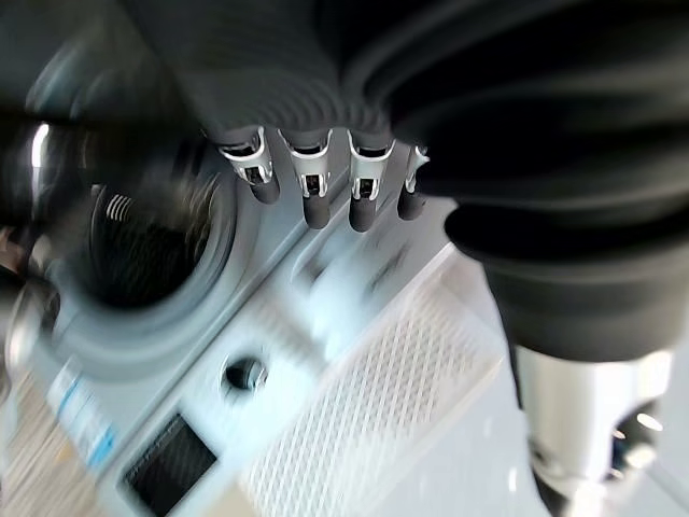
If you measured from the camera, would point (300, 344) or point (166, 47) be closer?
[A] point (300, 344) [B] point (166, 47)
B
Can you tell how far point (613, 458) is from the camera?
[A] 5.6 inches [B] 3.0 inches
B
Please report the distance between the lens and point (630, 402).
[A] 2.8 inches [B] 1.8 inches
A
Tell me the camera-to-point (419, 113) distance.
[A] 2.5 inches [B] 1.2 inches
A
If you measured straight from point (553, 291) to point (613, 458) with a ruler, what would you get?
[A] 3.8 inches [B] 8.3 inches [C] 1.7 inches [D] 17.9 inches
C
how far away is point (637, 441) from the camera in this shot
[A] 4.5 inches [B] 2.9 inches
B
